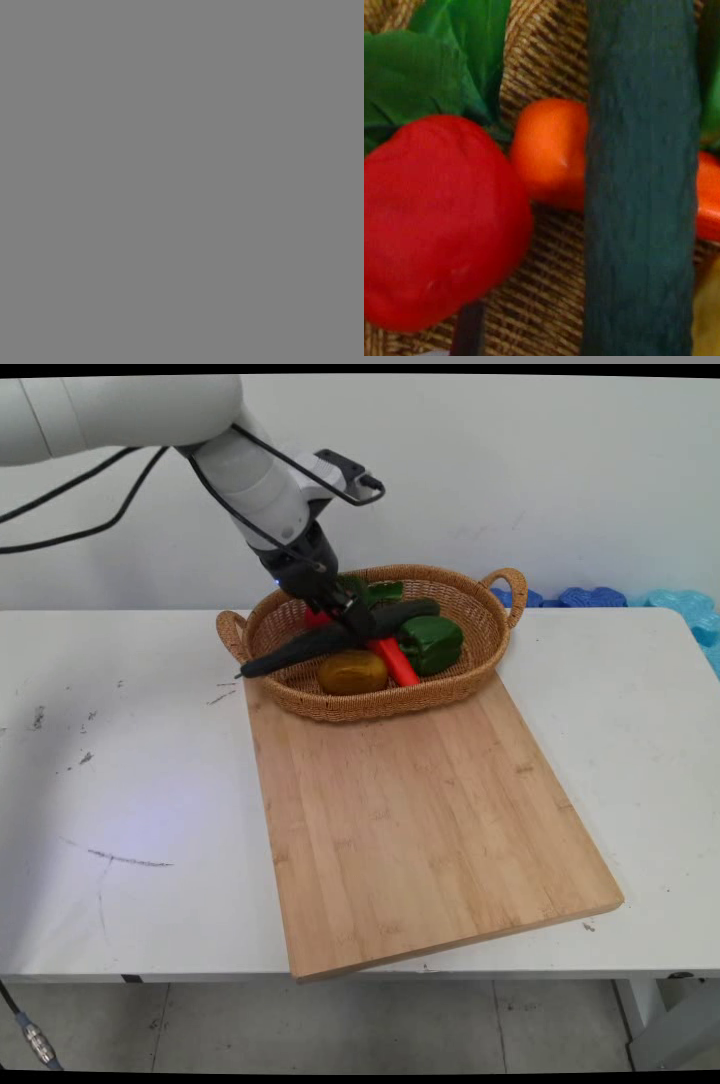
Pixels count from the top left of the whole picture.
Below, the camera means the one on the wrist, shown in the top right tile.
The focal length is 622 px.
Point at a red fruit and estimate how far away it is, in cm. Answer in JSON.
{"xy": [421, 222], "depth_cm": 20.4}
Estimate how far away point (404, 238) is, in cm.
20.4
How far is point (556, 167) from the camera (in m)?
0.231
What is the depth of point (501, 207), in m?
0.212
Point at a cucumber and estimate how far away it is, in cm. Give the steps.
Pixel: (641, 207)
Opposite edges: (584, 207), (696, 209)
Apparent span = √((696 - 584)² + (209 - 207)²) = 112 px
Physical span ≈ 3.6 cm
Distance = focal length × physical span / apparent span = 622 × 3.6 / 112 = 20.0 cm
